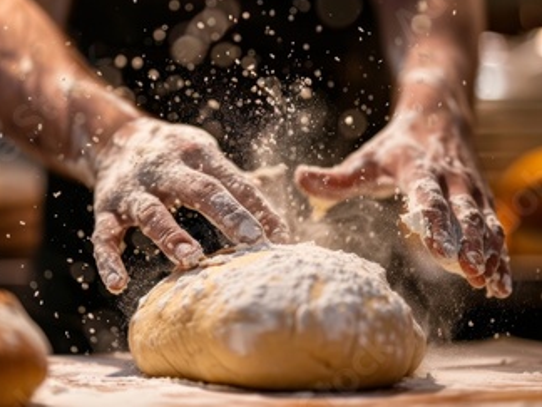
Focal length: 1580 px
Query: I'd like the distance from the camera to the ball of dough at pixel 280,322.
a. 2.1 m
b. 1.3 m
Result: b
Query: What's your best estimate of how long the ball of dough at pixel 280,322 is? No need to be exact.
Result: 0.2 m
